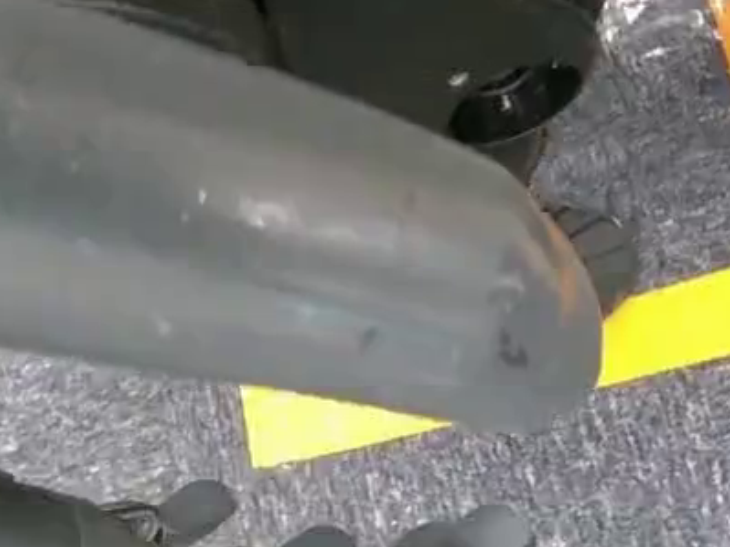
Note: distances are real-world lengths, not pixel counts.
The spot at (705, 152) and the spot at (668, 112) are 0.041 metres apart.
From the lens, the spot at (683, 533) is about 0.541 metres away.
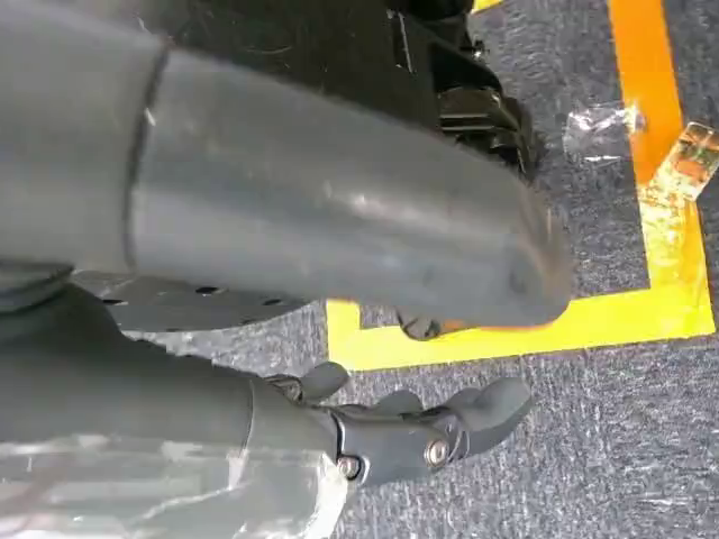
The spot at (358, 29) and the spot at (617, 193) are 0.478 metres apart.
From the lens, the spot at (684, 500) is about 0.477 metres away.
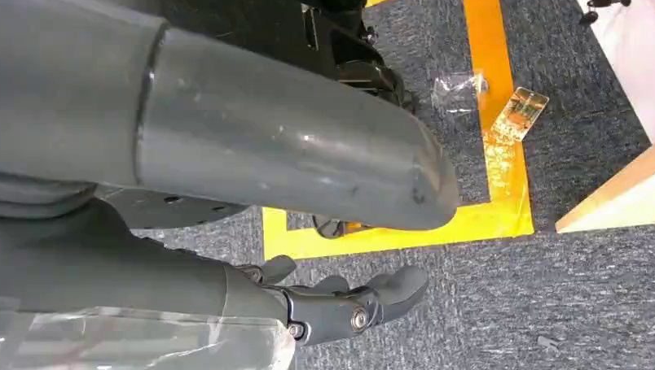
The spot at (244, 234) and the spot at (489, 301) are 0.496 metres apart.
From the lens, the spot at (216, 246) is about 0.799 metres away.
